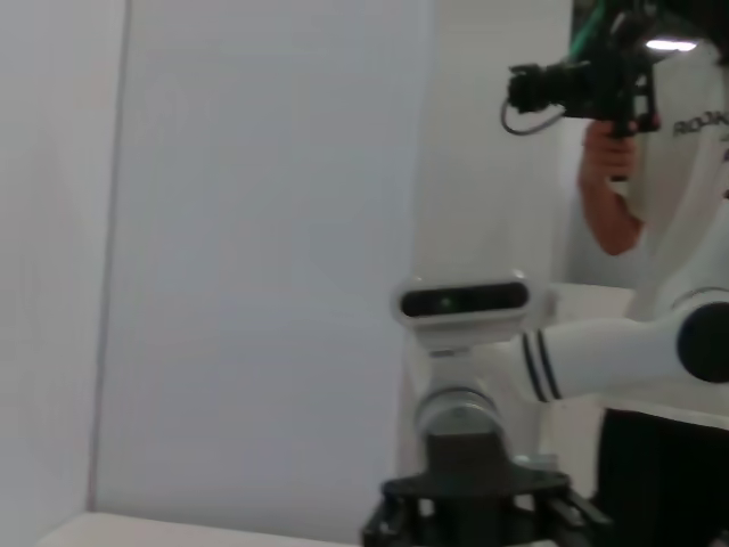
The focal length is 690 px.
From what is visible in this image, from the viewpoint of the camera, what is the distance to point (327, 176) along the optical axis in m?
0.897

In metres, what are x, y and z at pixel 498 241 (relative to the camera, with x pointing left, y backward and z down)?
(-0.338, -1.662, -0.086)

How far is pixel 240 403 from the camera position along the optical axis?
2.935 feet

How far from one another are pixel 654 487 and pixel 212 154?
2.620 feet

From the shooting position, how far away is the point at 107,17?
85.5 centimetres

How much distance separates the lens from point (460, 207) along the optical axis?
5.494 ft

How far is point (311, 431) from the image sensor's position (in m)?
0.894

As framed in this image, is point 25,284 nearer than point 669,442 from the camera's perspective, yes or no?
Yes

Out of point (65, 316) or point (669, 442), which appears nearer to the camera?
point (65, 316)

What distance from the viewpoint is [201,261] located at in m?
0.901

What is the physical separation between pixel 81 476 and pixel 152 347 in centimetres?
17.9

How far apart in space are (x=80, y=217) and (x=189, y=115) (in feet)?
0.633

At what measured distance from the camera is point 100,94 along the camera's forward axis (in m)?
0.853

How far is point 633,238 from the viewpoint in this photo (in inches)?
42.57

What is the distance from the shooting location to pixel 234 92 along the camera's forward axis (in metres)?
0.903

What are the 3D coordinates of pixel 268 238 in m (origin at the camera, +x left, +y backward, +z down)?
(0.115, -0.898, -0.049)

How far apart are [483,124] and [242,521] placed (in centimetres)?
115.1

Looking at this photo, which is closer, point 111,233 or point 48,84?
point 48,84

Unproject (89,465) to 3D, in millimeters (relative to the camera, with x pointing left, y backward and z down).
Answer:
(340, -890, 240)

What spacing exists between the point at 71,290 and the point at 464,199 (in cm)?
106.0

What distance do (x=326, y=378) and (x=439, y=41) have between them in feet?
3.692
